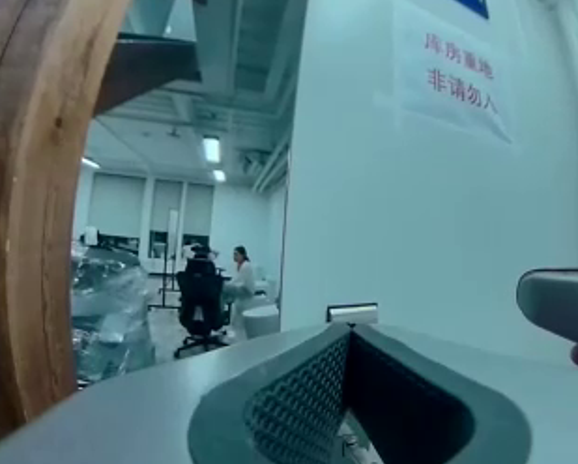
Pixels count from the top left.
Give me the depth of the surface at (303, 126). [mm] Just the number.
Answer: 328
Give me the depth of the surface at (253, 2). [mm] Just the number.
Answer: 1360
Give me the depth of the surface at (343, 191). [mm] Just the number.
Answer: 343
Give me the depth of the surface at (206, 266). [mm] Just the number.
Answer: 2962
